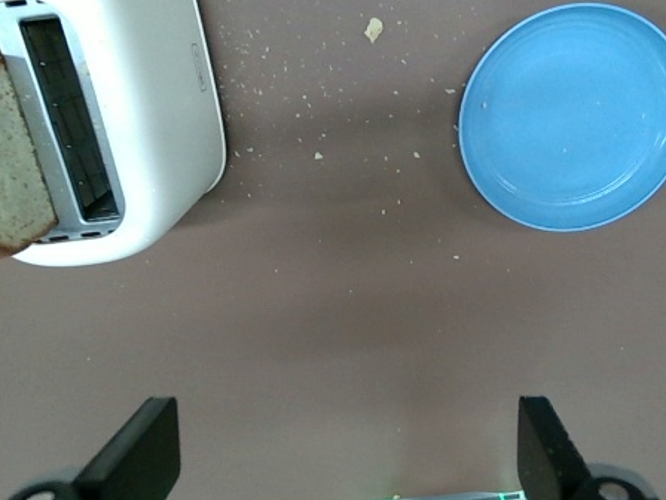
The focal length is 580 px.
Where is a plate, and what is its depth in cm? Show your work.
Position in the image: (576, 118)
Edges: (575, 3), (575, 229)
Apparent size = 229 - 3 = 226 px
Actual size ≈ 19.8 cm
Depth = focal length × actual size / apparent size = 580 × 19.8 / 226 = 50.8 cm
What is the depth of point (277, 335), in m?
0.589
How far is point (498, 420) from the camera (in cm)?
62.6
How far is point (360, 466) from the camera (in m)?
0.648
